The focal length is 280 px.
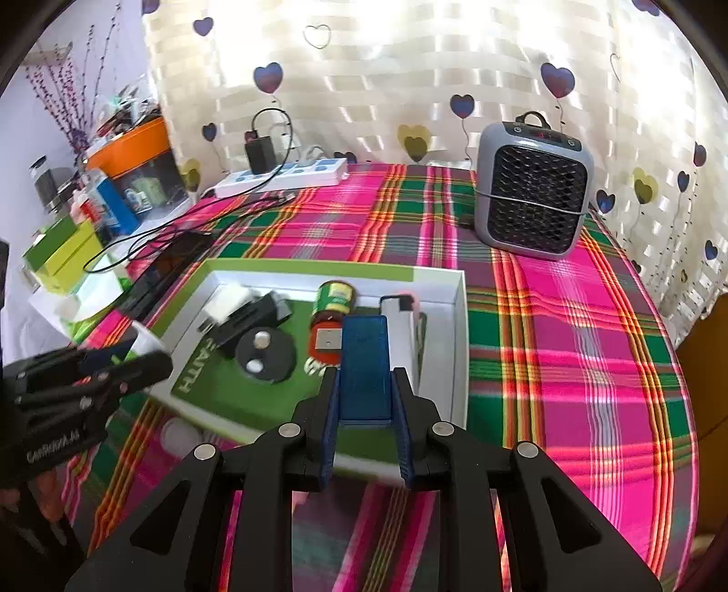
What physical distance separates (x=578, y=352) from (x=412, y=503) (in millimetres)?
166

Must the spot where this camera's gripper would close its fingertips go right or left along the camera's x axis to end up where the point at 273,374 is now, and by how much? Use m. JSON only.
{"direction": "left", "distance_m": 0.059}

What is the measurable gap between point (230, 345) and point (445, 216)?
27.3cm

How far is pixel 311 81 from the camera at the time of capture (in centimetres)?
36.7

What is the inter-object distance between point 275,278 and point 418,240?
148 millimetres

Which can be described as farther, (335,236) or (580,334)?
(335,236)

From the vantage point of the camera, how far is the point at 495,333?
19.6cm

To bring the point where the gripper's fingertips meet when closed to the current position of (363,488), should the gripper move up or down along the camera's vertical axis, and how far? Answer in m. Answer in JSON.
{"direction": "down", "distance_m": 0.066}

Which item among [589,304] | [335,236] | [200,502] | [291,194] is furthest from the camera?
[291,194]

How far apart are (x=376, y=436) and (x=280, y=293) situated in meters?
0.154

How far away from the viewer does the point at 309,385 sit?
182 mm

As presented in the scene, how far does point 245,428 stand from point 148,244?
41.5 cm

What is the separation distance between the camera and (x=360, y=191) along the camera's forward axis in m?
0.390

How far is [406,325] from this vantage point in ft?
0.573

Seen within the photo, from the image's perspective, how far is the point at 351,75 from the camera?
0.352 meters

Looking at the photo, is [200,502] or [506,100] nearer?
[200,502]

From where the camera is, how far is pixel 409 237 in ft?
0.942

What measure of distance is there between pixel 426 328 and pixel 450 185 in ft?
0.941

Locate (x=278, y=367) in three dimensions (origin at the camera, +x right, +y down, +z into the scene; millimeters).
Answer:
(-56, 41, 179)

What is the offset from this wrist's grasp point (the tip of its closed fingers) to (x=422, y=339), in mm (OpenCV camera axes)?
(43, -12, 69)

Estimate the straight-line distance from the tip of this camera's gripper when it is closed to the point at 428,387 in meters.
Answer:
0.061

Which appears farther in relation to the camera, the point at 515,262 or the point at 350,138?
the point at 350,138

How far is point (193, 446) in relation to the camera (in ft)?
0.457

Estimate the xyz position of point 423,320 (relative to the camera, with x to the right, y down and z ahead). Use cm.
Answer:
(4.7, 1.2, 20.9)

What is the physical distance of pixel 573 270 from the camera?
23.6 cm

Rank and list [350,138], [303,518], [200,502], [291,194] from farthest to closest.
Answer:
[350,138] → [291,194] → [303,518] → [200,502]

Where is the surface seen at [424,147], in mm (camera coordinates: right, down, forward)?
(111, -279, 433)
